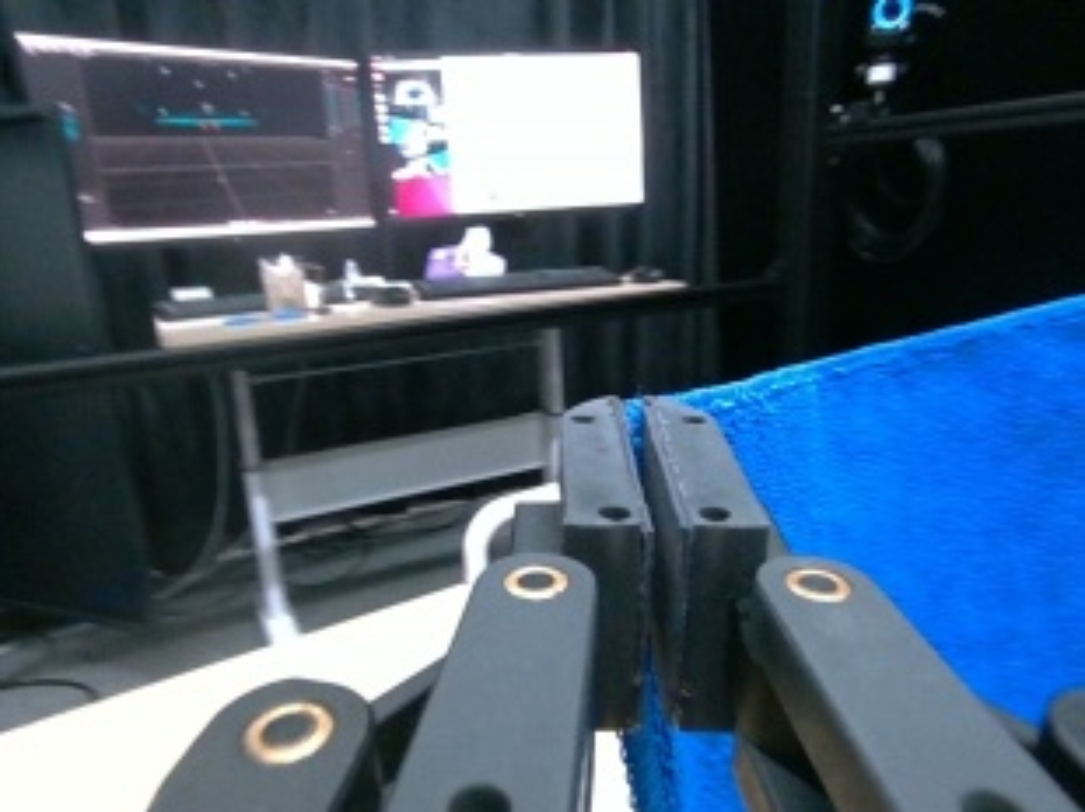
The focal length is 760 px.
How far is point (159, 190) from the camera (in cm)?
142.9
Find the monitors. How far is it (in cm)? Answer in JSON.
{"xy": [341, 141], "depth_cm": 161.7}
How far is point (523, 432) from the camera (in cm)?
197.8
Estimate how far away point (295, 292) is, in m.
1.32
